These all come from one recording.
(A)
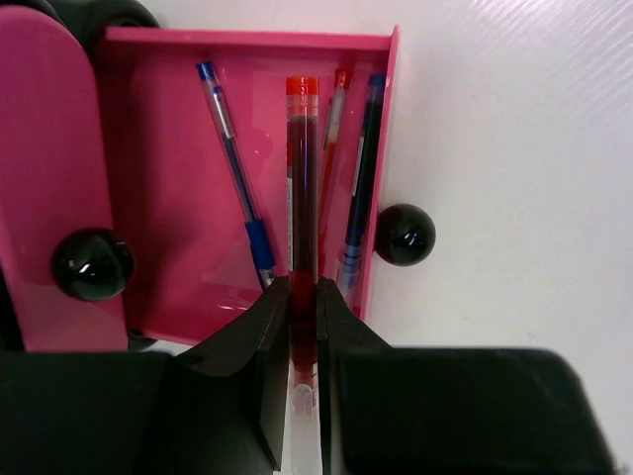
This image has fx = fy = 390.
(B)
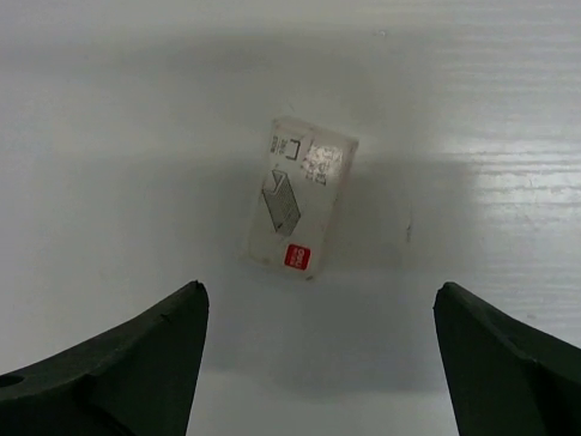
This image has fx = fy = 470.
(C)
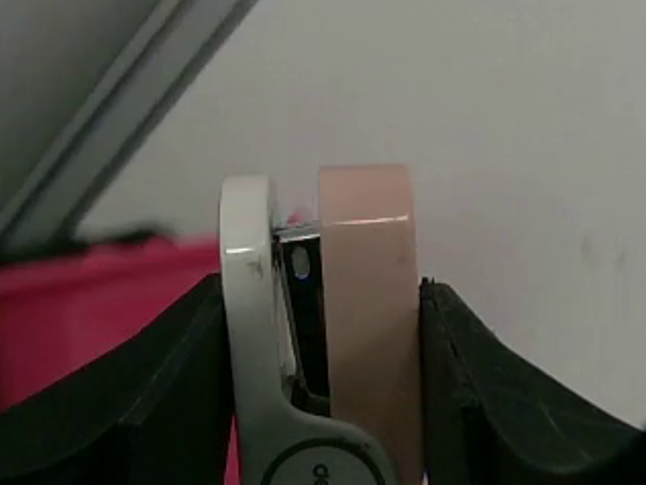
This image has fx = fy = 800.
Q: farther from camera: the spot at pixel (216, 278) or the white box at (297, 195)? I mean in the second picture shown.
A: The spot at pixel (216, 278).
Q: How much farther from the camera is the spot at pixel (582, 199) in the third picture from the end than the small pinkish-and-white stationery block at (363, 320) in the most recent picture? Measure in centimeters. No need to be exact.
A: 5 cm.
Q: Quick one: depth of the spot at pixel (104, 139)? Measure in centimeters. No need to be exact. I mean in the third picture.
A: Approx. 49 cm.
